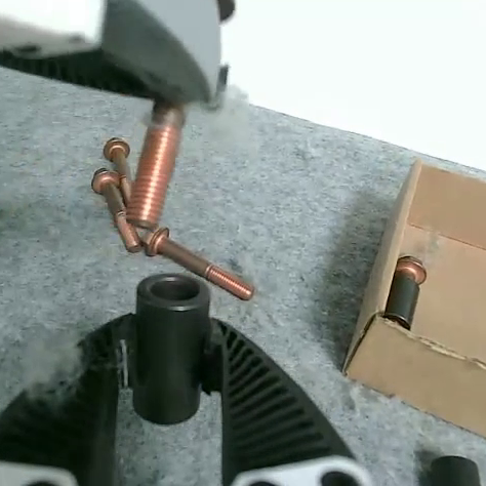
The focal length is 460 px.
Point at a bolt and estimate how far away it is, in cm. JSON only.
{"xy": [159, 244], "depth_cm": 28.1}
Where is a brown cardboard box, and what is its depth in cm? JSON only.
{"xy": [446, 367], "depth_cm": 20.2}
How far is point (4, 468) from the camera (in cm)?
7.1
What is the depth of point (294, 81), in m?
0.44
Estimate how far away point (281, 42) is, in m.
0.42
